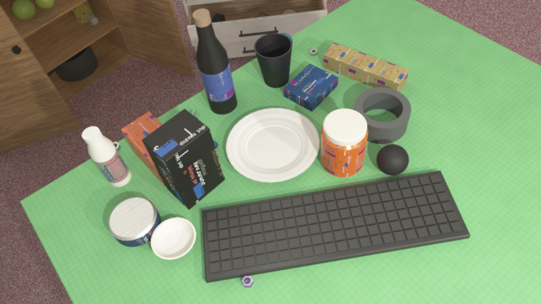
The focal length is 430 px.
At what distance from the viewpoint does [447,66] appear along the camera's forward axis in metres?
0.950

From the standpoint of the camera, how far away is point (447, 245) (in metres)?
0.709

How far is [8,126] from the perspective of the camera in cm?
169.7

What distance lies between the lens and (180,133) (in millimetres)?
696

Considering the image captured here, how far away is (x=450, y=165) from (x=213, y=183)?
0.436 metres

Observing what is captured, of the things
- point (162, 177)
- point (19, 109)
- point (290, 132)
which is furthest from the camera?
point (19, 109)

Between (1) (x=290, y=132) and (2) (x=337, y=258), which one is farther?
(1) (x=290, y=132)

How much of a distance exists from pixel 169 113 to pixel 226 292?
0.417m

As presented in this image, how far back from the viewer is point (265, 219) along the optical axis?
0.746 meters

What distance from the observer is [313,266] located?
2.319 ft

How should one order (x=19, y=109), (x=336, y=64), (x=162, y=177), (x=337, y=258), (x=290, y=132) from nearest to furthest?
(x=337, y=258) → (x=162, y=177) → (x=290, y=132) → (x=336, y=64) → (x=19, y=109)

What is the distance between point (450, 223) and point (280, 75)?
44.3 centimetres

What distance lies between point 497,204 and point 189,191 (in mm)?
530

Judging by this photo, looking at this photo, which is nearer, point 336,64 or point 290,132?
point 290,132

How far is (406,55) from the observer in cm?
98.0

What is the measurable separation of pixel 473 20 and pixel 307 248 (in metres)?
1.768

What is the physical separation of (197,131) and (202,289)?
255mm

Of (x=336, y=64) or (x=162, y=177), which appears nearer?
(x=162, y=177)

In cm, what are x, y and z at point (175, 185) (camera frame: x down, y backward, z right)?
(5.7, -73.2, -16.0)

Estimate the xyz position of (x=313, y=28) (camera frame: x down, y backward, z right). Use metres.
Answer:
(-0.304, -1.065, 0.104)

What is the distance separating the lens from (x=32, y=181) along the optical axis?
1686 millimetres

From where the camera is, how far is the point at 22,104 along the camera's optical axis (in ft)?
5.400

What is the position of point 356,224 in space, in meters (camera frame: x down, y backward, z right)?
(0.122, -0.725, 0.144)
